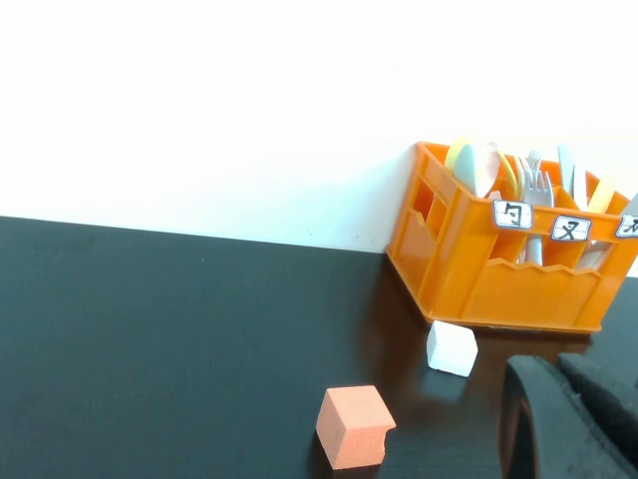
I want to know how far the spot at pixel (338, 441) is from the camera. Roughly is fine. It's roughly 0.39 meters from the lens.
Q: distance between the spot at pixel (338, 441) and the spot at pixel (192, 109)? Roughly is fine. 0.34 meters or so.
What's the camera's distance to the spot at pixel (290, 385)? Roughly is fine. 0.45 meters or so.
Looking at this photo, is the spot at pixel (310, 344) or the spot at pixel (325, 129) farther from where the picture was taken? It would be the spot at pixel (325, 129).
